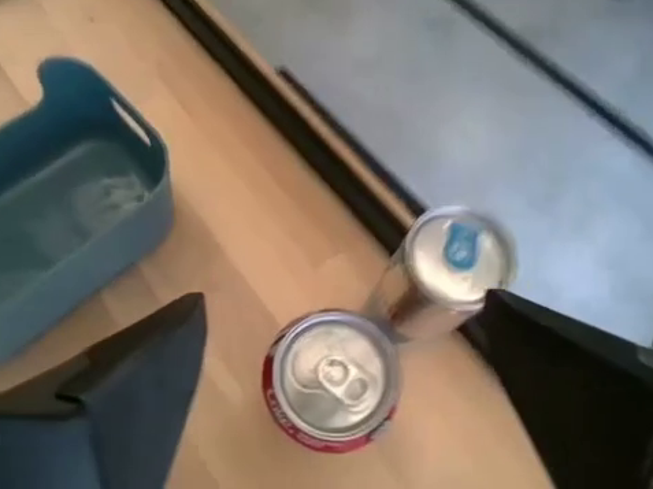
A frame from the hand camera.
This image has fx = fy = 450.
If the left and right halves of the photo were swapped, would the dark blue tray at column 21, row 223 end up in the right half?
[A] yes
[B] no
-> A
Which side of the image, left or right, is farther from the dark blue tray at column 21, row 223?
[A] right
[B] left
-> A
